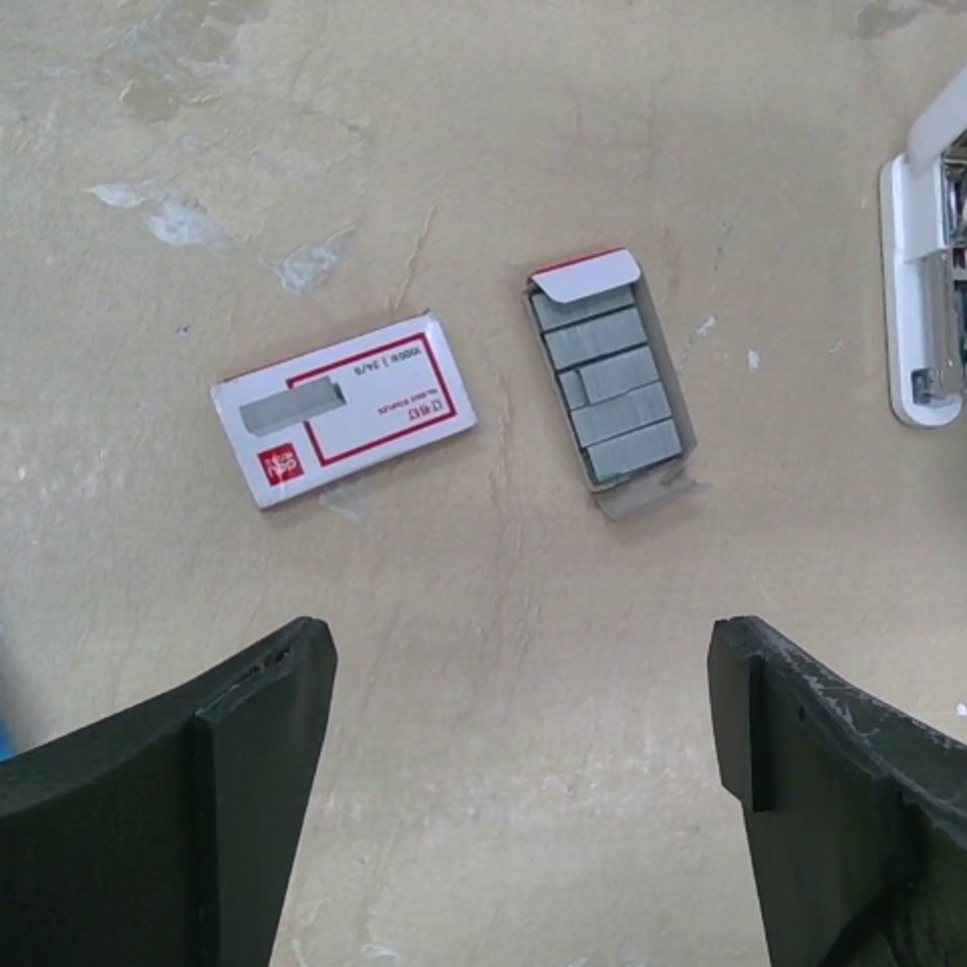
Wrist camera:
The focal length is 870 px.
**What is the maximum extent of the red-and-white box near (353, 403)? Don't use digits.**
seven centimetres

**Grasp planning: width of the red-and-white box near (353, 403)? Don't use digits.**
four centimetres

